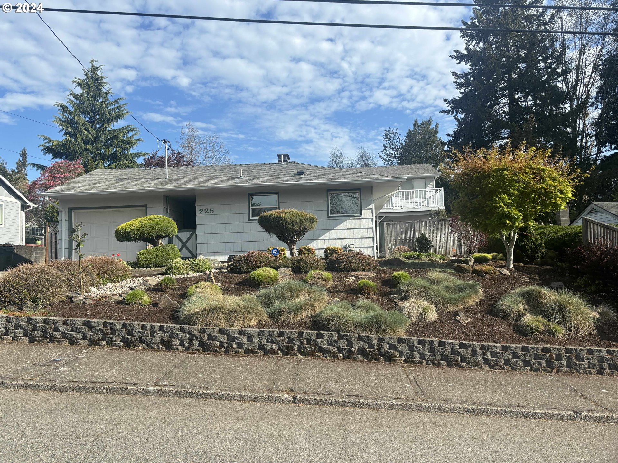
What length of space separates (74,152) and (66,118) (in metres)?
3.19

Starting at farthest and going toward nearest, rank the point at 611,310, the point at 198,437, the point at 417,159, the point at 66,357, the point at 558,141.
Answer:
the point at 417,159 > the point at 558,141 > the point at 611,310 > the point at 66,357 > the point at 198,437

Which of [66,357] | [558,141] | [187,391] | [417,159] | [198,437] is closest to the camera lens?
[198,437]

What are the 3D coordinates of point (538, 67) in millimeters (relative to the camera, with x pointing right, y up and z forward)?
(16336, 11682, 29703)

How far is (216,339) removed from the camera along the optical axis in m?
6.54

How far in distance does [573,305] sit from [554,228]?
527cm

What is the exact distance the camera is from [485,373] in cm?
600

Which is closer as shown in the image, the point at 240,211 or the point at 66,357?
the point at 66,357

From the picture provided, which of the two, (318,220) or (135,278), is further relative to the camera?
(318,220)

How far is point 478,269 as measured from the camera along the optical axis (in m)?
9.95

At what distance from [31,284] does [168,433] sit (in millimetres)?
5452

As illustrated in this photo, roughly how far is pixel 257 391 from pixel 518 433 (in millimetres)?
2857

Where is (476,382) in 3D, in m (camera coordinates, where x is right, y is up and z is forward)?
(2.24, -2.02, 5.57)

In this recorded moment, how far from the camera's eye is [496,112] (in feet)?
102

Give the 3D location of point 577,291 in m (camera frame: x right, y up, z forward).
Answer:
(5.59, -1.25, 8.66)

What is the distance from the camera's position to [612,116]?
28.2 metres

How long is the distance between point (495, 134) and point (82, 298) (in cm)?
3064

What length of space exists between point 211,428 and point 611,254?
329 inches

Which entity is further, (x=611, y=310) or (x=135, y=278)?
(x=135, y=278)

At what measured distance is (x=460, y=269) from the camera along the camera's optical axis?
10055mm

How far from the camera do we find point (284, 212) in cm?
1154

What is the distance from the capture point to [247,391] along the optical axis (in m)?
5.01

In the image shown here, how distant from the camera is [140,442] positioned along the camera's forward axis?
375cm
